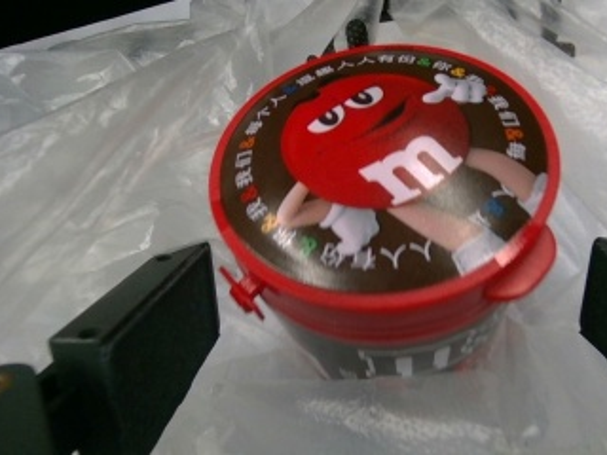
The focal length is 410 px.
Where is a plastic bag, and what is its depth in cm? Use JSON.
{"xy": [86, 175], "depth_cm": 18.2}
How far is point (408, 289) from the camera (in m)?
0.061
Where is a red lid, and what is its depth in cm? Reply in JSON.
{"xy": [386, 171], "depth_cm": 7.1}
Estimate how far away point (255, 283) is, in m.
0.068
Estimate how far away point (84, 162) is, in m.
0.186
